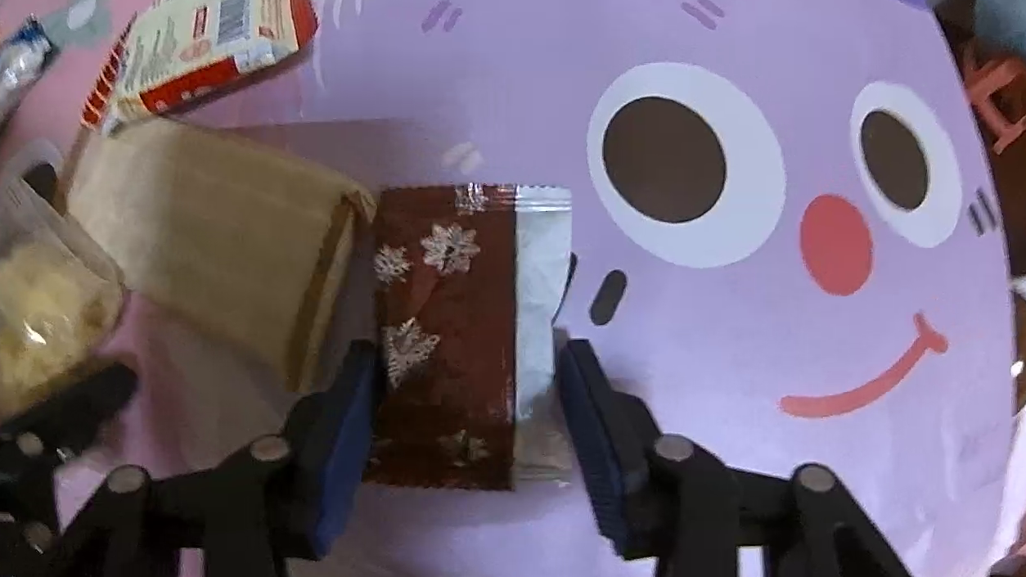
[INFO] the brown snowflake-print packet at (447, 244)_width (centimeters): 3.2
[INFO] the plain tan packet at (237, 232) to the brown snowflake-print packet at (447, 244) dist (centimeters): 5.9
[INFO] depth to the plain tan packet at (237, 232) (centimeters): 12.8
